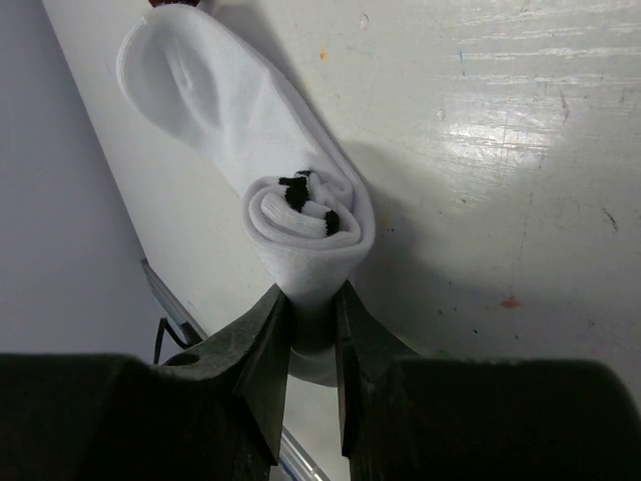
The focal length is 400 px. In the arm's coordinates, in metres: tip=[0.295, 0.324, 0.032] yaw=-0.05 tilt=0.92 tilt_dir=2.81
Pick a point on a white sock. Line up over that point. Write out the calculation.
White sock: at (190, 75)
Spot straight below the gripper: (355, 265)
Gap right in the picture ≈ -0.083 m
Gap up in the picture ≈ 0.061 m
Picture right, in the arm's axes = (cos(yaw), sin(yaw)) = (cos(-0.05), sin(-0.05)) = (0.999, -0.050)
Picture up, in the arm's axes = (-sin(yaw), cos(yaw)) = (0.050, 0.999)
Move = gap right × picture right + gap up × picture up = -0.083 × (0.999, -0.050) + 0.061 × (0.050, 0.999) = (-0.080, 0.065) m
Target = tip + move = (0.295, 0.324) + (-0.080, 0.065) = (0.215, 0.389) m
Distance to move = √((-0.080)² + 0.065²) = 0.103 m
Lined up before the move (within 0.02 m)? 0.103 ≥ 0.02, so no
